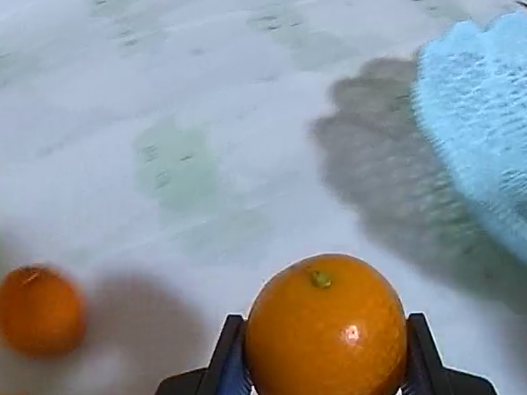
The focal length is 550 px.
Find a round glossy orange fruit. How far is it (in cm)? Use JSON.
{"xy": [327, 342], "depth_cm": 10.0}
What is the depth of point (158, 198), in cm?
26.6
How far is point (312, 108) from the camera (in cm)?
32.6
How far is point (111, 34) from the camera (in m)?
0.370
